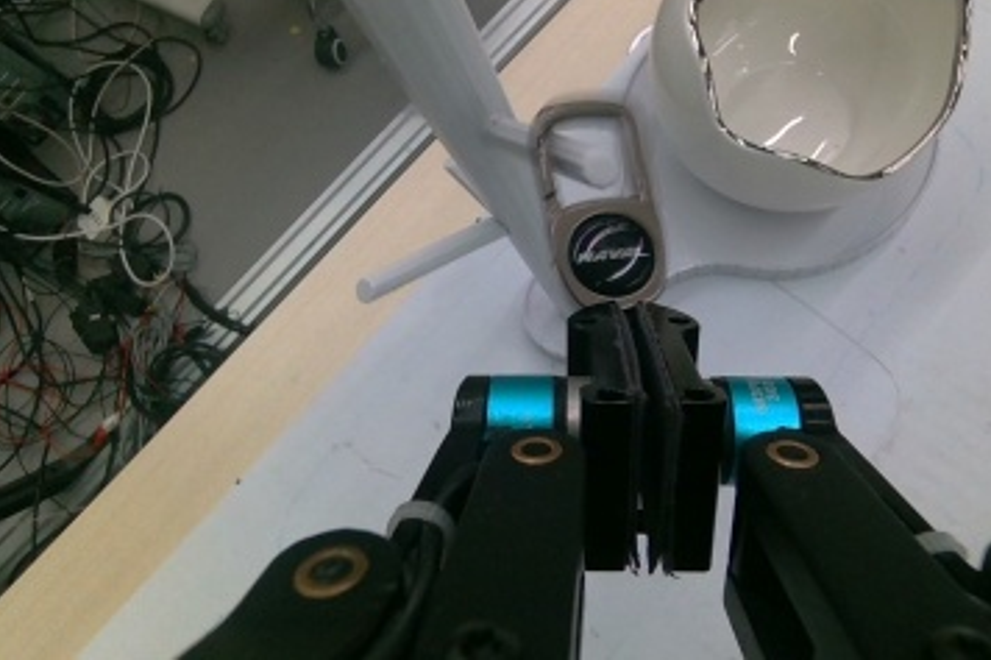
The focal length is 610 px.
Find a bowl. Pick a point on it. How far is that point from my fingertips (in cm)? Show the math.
Where the fingertips would meet: pixel (619, 365), depth ≈ 11.4 cm
Bowl: pixel (808, 79), depth ≈ 31.4 cm
Forward = object depth - fingertip depth = 31.4 - 11.4 = 20.0 cm
Right of the fingertips ≈ 11.6 cm
Down from the fingertips ≈ -13.6 cm
Straight-line distance = √(forward² + right² + down²) = √(20.0² + 11.6² + (-13.6)²) = 26.8 cm
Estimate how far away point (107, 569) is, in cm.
35.0
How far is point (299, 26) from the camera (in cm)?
123.5
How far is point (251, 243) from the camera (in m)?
1.132
